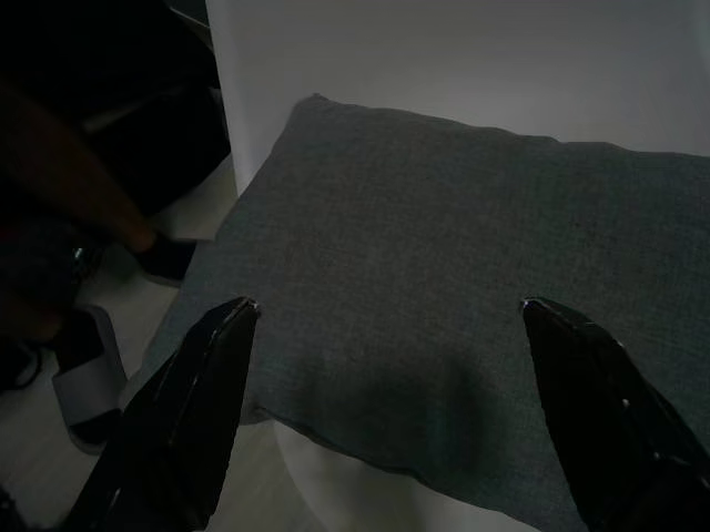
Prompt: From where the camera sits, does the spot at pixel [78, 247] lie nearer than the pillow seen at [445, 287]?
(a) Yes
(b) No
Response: b

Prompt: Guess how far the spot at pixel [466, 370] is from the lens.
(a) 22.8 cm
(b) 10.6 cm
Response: a

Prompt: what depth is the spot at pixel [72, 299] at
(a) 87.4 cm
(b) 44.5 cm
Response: a

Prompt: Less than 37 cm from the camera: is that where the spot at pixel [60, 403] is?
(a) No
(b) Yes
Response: a

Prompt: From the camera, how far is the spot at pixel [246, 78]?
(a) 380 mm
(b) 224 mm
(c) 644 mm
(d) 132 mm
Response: a

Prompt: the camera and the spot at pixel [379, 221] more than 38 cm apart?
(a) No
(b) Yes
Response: a

